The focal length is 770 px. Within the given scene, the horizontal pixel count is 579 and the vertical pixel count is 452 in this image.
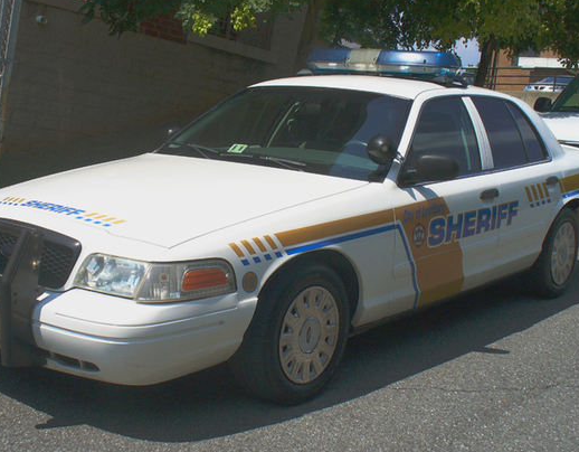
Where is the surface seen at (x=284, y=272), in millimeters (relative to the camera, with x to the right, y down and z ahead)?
(-24, 223, 3683)

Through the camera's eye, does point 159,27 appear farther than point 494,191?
Yes

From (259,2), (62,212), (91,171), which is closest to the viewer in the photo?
(62,212)

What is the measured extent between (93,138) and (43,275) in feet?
29.5

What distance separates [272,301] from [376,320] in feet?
3.21

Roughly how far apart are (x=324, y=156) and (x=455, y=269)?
111 centimetres

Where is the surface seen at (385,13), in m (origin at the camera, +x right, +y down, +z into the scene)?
(1.32, -2.93, 10.73)

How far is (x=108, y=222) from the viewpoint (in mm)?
3469

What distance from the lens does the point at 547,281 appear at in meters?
6.02

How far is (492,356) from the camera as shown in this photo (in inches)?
191

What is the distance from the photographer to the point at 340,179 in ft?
14.0

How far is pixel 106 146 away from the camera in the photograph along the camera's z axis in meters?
12.1

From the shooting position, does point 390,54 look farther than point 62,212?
Yes

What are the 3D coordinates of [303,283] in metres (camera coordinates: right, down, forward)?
(0.07, 0.28, 3.71)

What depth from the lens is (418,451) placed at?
11.4ft

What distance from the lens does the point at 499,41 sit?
43.3ft

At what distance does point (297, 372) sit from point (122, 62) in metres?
9.45

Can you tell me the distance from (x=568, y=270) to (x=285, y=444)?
371 cm

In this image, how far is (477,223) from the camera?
4926mm

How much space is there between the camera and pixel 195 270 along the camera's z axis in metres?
3.28

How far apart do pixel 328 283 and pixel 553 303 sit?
9.75 ft

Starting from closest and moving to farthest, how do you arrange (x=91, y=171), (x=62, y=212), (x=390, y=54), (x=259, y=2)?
1. (x=62, y=212)
2. (x=91, y=171)
3. (x=390, y=54)
4. (x=259, y=2)

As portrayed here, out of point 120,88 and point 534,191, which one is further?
point 120,88
